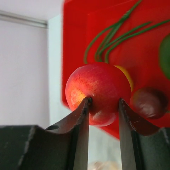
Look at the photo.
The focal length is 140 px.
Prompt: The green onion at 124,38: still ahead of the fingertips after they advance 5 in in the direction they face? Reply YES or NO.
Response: YES

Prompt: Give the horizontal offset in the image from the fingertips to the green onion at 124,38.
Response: To line the gripper up with the green onion at 124,38, it needs to move 0.044 m to the right.

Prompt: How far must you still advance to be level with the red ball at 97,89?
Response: For the fingertips to be even with the red ball at 97,89, the arm must advance 0.006 m.

